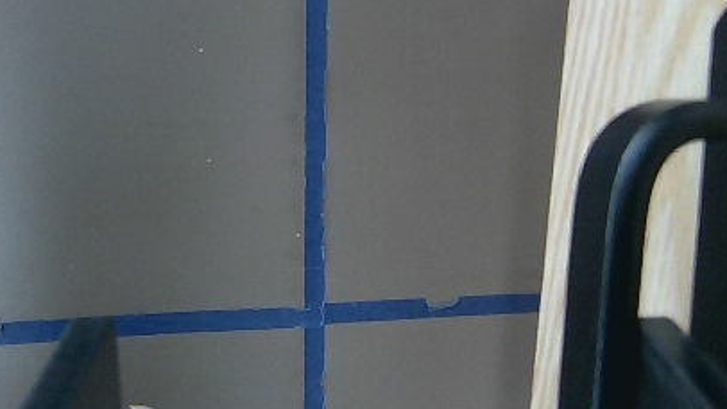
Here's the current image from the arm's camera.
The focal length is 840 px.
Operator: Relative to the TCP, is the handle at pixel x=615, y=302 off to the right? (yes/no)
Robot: yes
